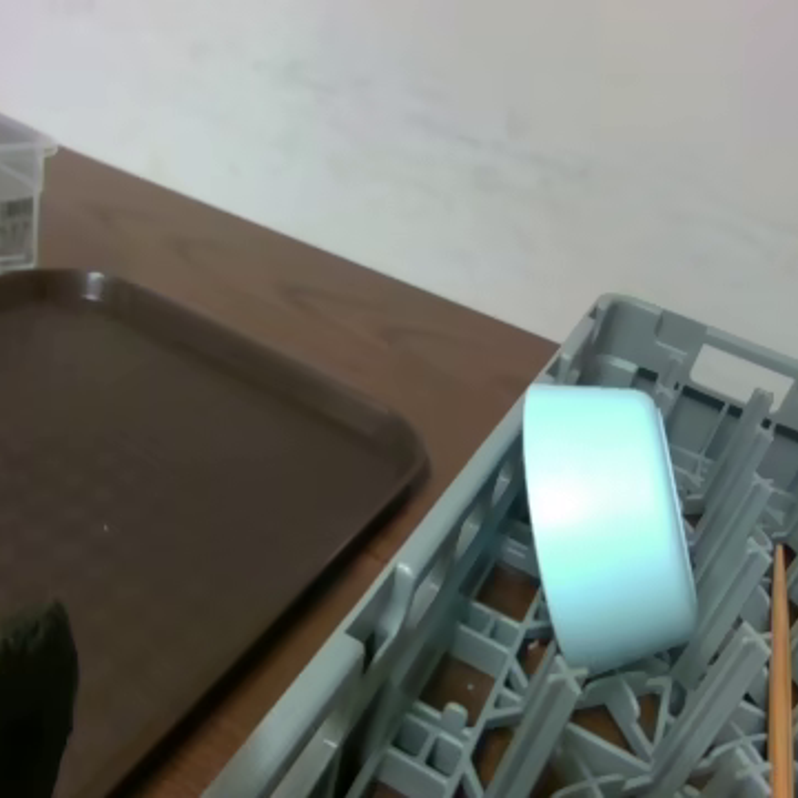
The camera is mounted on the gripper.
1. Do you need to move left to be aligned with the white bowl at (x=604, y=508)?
No
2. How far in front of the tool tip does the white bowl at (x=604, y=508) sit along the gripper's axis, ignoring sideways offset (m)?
Approx. 0.134m
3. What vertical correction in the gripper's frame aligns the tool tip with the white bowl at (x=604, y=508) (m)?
Down: 0.065m
